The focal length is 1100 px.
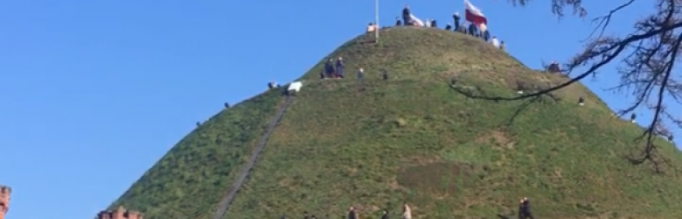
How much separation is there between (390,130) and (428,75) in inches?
518

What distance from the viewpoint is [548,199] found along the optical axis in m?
52.9

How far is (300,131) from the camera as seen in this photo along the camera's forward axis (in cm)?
6519

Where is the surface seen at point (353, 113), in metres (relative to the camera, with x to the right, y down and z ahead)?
(0.78, 0.24, 67.56)

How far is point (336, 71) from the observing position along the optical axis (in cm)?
7862

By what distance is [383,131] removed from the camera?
63.6m

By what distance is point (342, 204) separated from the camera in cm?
5209

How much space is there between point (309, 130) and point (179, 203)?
11.0 metres

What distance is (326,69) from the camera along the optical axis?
78438mm

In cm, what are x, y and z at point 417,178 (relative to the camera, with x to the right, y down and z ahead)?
(383, 343, 5500)

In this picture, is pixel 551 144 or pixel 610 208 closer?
pixel 610 208

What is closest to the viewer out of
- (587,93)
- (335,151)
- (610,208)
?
(610,208)

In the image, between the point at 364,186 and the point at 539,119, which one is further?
the point at 539,119

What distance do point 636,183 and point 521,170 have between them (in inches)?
229

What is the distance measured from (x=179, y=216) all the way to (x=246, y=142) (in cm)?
1156

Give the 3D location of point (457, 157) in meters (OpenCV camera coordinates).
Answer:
(6.17, 2.52, 58.12)

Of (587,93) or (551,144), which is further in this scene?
(587,93)

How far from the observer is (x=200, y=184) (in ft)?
195

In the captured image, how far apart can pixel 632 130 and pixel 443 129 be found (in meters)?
11.0

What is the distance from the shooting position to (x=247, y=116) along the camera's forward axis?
71875 millimetres

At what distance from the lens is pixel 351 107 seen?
68625 mm

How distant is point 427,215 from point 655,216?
1087cm

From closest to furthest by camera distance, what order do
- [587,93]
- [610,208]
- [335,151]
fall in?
[610,208], [335,151], [587,93]
